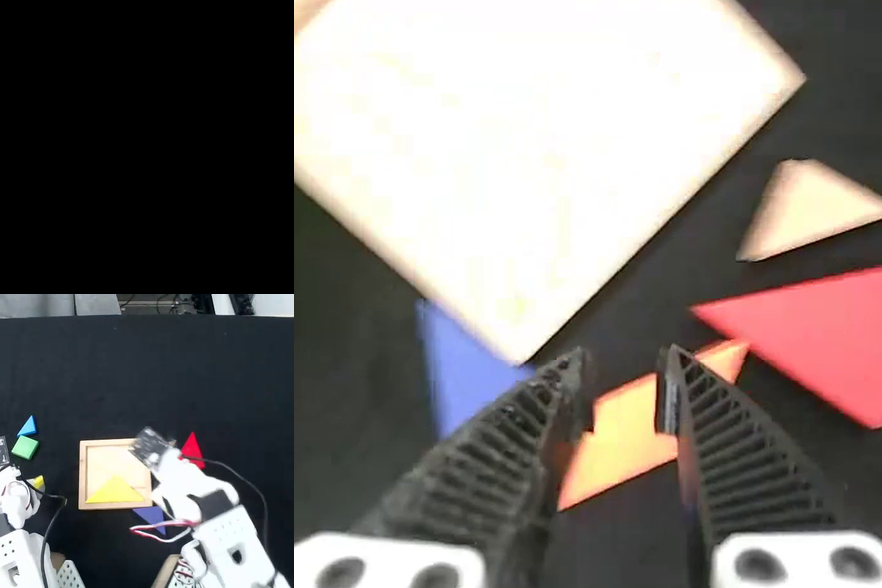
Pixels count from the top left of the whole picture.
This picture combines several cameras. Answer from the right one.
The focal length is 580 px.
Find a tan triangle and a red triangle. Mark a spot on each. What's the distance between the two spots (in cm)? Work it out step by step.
Tan triangle: at (812, 206), depth ≈ 18.0 cm
Red triangle: at (863, 327), depth ≈ 18.1 cm
Gap across the image ≈ 4.1 cm
Depth gap = 18.1 − 18.0 = 0.1 cm
Total distance = √(gap across the image² + depth gap²) = √(4.1² + 0.1²) = 4.1 cm
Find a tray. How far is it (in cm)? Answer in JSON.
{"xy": [512, 133], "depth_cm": 17.0}
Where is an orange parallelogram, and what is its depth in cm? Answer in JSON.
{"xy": [639, 439], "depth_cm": 17.2}
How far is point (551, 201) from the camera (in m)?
0.173
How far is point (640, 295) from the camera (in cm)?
17.8
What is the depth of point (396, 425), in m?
0.168
